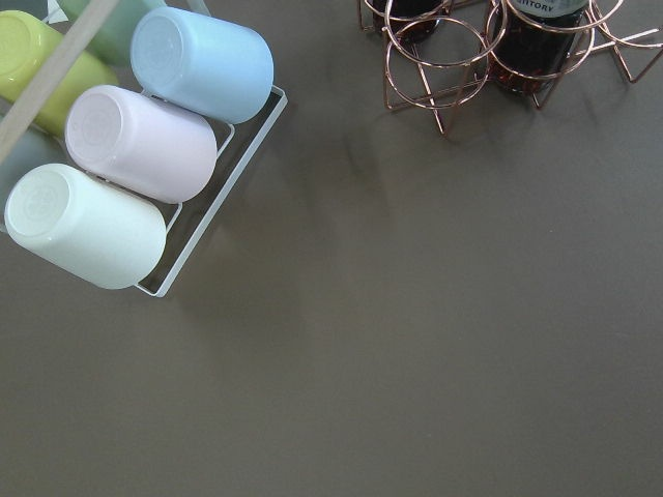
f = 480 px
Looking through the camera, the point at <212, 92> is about 34.1 cm away.
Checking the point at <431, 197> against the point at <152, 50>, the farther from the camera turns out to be the point at <431, 197>.
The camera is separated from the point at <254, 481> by 40.2 cm.
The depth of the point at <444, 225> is 43.0 cm.
